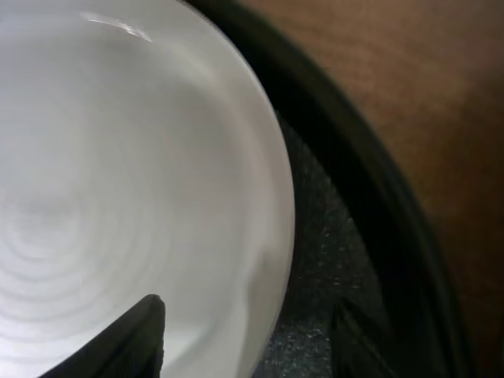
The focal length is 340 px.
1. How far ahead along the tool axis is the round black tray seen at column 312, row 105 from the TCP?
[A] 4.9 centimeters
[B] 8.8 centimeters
A
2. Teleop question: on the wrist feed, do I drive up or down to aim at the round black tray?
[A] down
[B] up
B
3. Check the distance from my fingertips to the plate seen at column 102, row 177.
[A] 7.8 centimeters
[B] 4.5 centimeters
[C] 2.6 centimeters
A
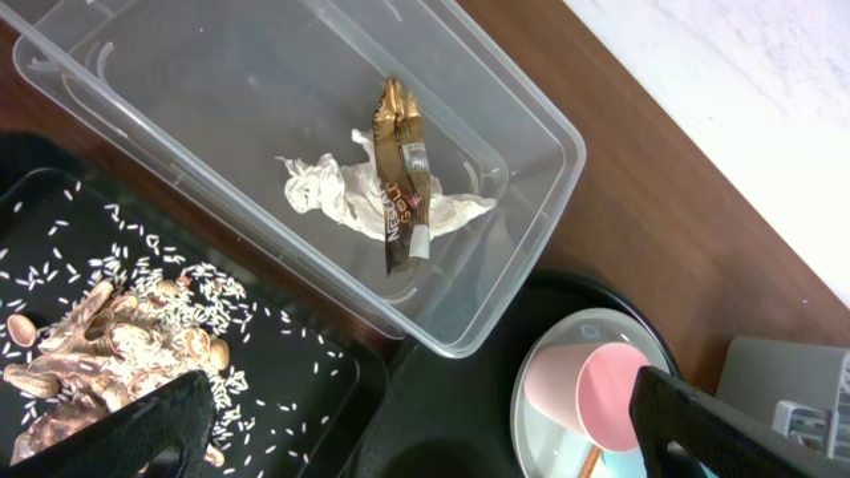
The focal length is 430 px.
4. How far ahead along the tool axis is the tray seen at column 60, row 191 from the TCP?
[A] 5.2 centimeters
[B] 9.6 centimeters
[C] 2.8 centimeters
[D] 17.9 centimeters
D
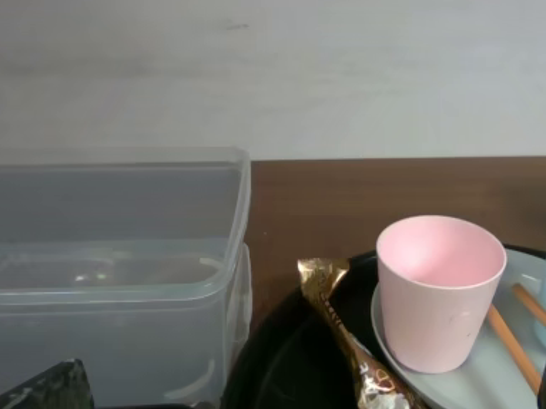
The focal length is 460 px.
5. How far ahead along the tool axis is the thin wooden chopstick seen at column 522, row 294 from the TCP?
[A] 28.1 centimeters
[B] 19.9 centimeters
B
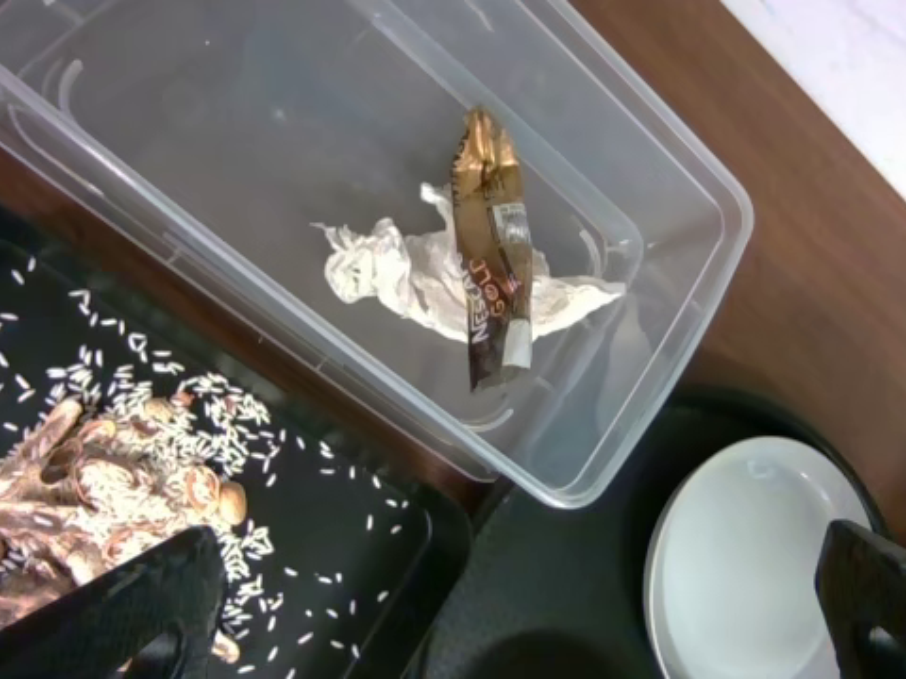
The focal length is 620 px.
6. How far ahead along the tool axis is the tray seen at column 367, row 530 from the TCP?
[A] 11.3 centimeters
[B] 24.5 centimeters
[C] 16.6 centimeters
C
